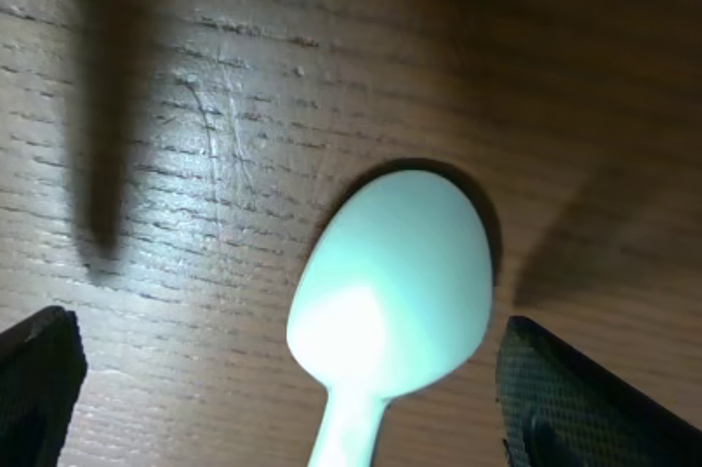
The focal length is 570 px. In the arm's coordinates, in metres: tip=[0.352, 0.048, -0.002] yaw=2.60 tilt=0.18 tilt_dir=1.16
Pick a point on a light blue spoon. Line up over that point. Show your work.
Light blue spoon: at (393, 295)
Spot straight below the gripper: (279, 324)
Error right in the image ≈ 0.017 m
Error up in the image ≈ 0.014 m
Image right, in the arm's axes = (cos(yaw), sin(yaw)) = (cos(2.60), sin(2.60)) = (-0.857, 0.516)
Image up, in the arm's axes = (-sin(yaw), cos(yaw)) = (-0.516, -0.857)
Move = error right * image right + error up * image up = 0.017 * (-0.857, 0.516) + 0.014 * (-0.516, -0.857) = (-0.022, -0.003) m
Target = tip + move = (0.352, 0.048) + (-0.022, -0.003) = (0.330, 0.045) m
Distance to move = sqrt((-0.022)^2 + (-0.003)^2) = 0.022 m
Lined up before the move (within 0.02 m)? 0.022 >= 0.02, so no
